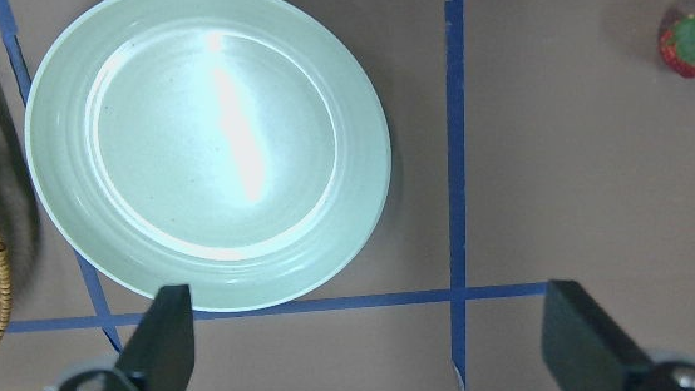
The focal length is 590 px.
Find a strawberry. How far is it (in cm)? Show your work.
Position in the image: (689, 39)
Opposite edges: (687, 16), (687, 77)
Size in the image = 77 - 16 = 61 px
Physical size ~ 3.0 cm
Depth = focal length * physical size / size in the image = 590 * 3.0 / 61 = 29.0 cm
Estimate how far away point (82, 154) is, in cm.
33.2
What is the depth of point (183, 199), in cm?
34.9
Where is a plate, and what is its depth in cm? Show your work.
Position in the image: (207, 139)
Opposite edges: (25, 145), (389, 145)
Size in the image = 389 - 25 = 364 px
Physical size ~ 19.4 cm
Depth = focal length * physical size / size in the image = 590 * 19.4 / 364 = 31.4 cm
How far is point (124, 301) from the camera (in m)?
0.392
